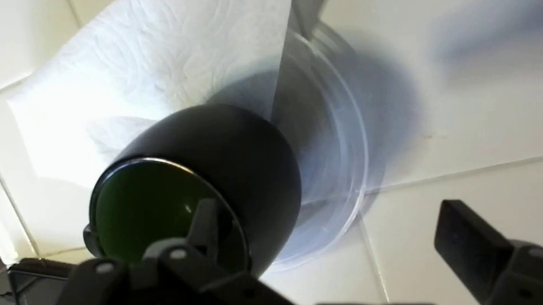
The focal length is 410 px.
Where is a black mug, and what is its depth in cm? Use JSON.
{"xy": [213, 154], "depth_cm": 18.9}
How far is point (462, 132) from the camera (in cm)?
23.7
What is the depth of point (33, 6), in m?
0.305
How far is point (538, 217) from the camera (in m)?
0.239
